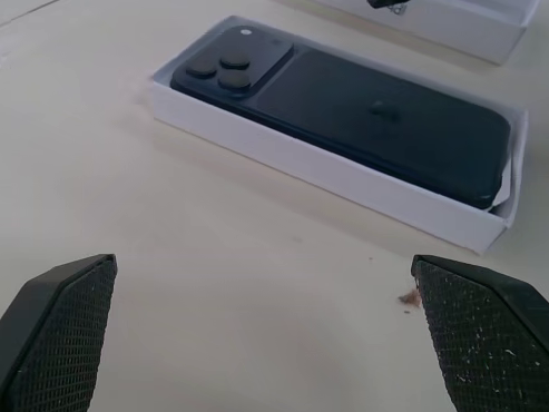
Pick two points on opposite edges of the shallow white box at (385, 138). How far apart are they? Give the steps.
Physical span ≈ 18.2 cm
Edges: (173, 59), (519, 189)
Apparent span = √((519 - 173)² + (189 - 59)²) = 370 px
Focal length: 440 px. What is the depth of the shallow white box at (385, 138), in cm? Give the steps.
Distance = focal length × physical span / apparent span = 440 × 18.2 / 370 = 21.6 cm
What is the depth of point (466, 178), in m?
0.18
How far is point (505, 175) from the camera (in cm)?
20.0
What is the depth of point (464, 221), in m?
0.18
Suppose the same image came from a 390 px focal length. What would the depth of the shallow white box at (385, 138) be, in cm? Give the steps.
Distance = focal length × physical span / apparent span = 390 × 18.2 / 370 = 19.2 cm
